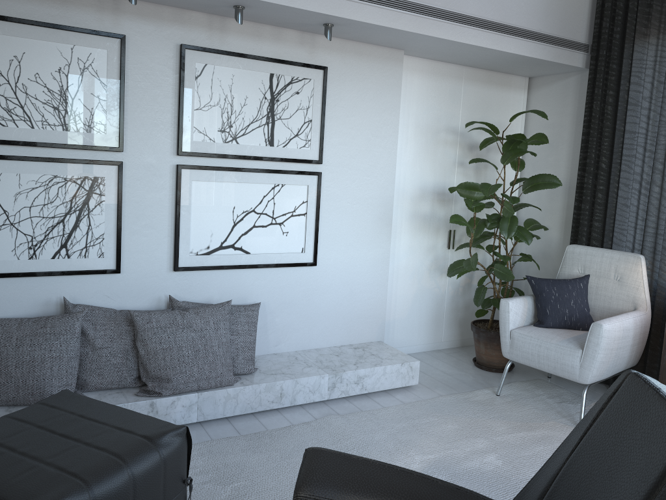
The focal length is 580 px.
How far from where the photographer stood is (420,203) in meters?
3.68

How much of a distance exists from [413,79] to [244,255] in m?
1.52

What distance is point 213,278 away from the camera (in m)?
2.95

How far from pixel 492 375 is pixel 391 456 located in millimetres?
1285

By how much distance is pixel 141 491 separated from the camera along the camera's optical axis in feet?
5.20

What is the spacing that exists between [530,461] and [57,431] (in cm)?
184

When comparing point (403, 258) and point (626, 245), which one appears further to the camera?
point (403, 258)

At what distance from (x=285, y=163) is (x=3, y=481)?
199 centimetres

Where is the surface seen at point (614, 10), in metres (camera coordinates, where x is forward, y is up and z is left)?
(3.35, 1.26, -1.64)

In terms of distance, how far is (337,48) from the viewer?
3.14 m

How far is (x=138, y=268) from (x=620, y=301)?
2.52 meters

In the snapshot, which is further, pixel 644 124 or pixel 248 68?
pixel 644 124

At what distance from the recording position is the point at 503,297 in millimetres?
3803

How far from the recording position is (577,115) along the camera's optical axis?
369 centimetres

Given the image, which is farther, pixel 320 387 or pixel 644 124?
pixel 644 124

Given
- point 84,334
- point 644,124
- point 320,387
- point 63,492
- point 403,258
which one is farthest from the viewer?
point 403,258

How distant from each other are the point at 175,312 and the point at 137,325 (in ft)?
0.59

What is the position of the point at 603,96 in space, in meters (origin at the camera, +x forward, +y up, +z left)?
(3.40, 0.77, -1.60)

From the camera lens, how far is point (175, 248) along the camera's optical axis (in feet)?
9.23

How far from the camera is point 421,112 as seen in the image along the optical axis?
3.60 metres

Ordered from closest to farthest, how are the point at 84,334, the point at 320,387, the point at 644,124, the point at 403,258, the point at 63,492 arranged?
the point at 63,492 → the point at 84,334 → the point at 320,387 → the point at 644,124 → the point at 403,258

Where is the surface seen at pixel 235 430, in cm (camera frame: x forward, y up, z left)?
(257, -91, 44)

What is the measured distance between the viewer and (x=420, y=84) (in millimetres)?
3573
